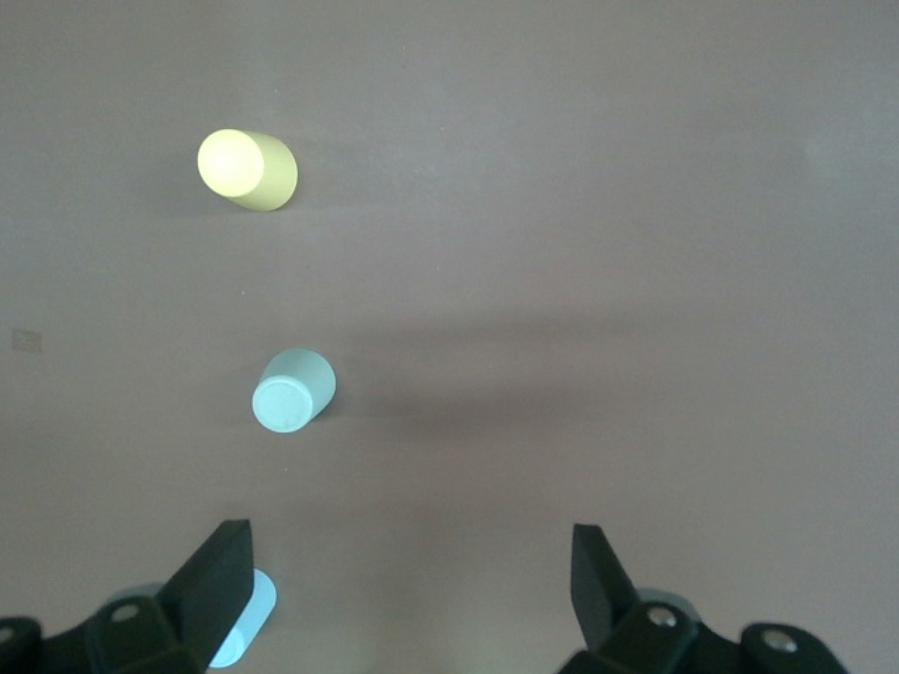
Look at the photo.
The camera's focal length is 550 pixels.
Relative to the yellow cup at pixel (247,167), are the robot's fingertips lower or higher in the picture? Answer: The robot's fingertips are lower in the picture.
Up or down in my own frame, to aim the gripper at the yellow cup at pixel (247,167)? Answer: Shift up.
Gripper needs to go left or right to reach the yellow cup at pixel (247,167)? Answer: Left, no doubt.
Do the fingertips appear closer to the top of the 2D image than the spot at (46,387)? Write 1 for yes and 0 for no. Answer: 0.
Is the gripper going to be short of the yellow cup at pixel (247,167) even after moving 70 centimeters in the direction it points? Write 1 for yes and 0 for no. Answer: 0
